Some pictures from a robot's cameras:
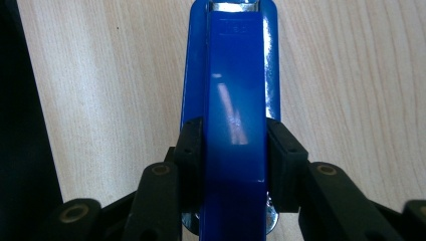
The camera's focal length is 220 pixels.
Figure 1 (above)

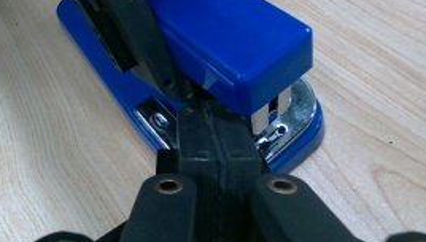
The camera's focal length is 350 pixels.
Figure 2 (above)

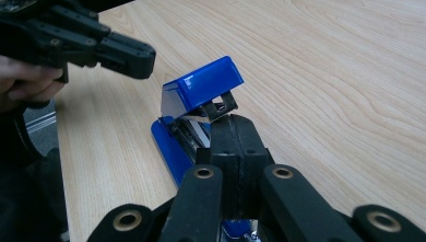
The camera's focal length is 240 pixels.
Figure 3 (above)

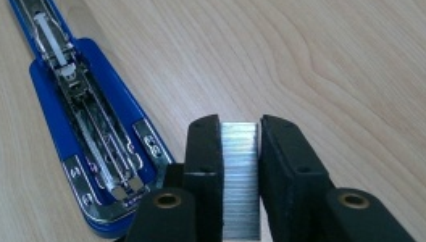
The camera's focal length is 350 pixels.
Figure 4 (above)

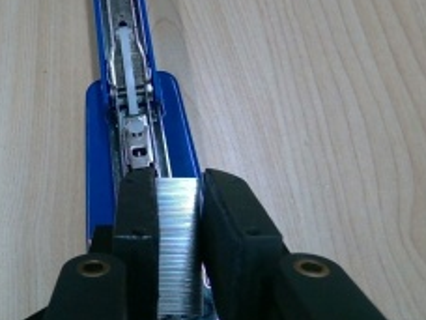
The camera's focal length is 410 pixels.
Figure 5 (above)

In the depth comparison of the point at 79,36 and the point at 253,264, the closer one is the point at 253,264.
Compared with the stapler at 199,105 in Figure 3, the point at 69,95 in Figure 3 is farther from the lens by 17.5 centimetres.
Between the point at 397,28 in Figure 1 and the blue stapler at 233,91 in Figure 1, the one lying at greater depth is the point at 397,28 in Figure 1.
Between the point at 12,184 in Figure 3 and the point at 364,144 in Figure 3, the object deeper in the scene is the point at 12,184 in Figure 3.
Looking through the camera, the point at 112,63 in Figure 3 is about 18.3 centimetres away.
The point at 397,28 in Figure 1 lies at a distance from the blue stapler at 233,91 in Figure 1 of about 11.4 centimetres.
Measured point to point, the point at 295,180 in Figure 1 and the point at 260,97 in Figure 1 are 3.2 centimetres apart.
